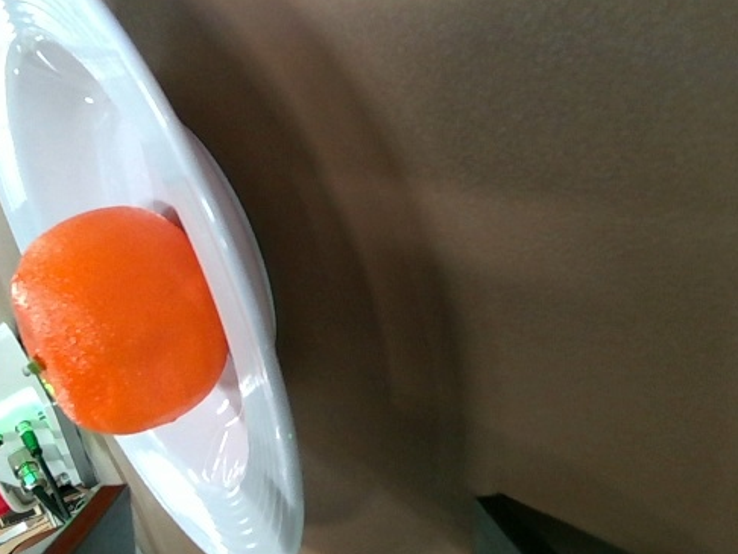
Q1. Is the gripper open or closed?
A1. It looks open.

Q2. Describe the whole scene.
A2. A glossy white dish holding a bright orange fruit is at the left, tilted in the view, and it casts a soft shadow on a brown surface that fills most of the picture. Dark gripper tips show along the bottom edge. In the lower left corner there is some equipment with cables and a green glow.

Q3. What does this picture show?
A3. A round orange fruit sits in a shiny white dish on a plain brown surface.

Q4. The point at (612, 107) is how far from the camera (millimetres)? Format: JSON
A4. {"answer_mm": 84}

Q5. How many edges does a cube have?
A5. Twelve

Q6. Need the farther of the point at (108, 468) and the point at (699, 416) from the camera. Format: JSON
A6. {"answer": "point at (108, 468)"}

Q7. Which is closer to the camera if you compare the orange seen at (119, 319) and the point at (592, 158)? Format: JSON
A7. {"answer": "point at (592, 158)"}

